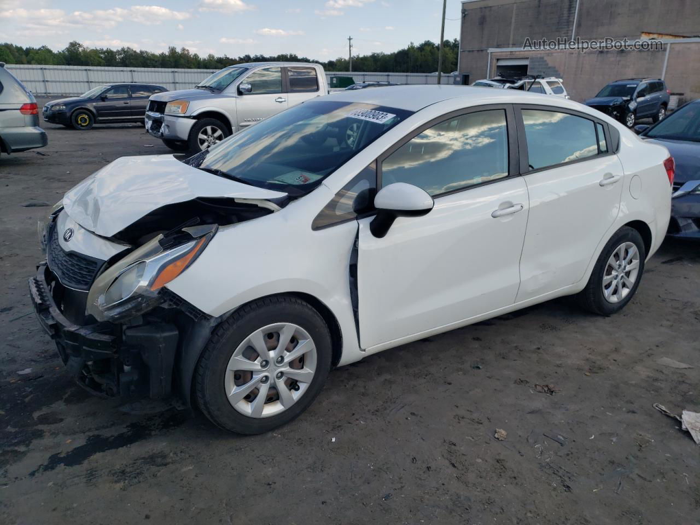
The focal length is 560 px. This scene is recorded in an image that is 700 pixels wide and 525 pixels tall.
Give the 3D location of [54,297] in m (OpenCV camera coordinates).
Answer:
(-1.57, 0.18, 2.97)

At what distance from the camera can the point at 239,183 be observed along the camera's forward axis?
125 inches

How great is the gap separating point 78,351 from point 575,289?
3.29 metres

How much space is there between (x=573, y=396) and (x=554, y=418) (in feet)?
1.02

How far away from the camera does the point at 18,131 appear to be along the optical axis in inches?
384

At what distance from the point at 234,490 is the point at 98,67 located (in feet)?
128

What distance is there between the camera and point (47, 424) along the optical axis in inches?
116

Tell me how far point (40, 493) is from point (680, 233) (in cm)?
601

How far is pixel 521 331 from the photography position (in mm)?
4211

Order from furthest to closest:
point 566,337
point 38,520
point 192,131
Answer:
1. point 192,131
2. point 566,337
3. point 38,520

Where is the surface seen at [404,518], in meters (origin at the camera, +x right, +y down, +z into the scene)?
(0.23, 1.09, 2.38)

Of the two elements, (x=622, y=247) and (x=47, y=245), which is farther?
(x=622, y=247)

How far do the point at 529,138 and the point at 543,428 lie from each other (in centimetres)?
182

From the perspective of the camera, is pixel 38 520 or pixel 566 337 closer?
pixel 38 520

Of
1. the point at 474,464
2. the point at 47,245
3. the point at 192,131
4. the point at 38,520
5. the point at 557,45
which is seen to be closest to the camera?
the point at 38,520

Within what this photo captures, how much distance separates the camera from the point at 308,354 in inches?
114

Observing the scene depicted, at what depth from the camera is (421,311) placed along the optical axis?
3.23 metres

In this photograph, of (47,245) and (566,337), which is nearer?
(47,245)

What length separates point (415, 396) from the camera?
10.8ft

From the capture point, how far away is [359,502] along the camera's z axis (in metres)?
2.47

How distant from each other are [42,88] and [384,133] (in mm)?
36836

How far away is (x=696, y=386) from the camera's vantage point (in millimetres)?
3480

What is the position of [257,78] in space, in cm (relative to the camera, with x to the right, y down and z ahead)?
(-194, -387, 1174)
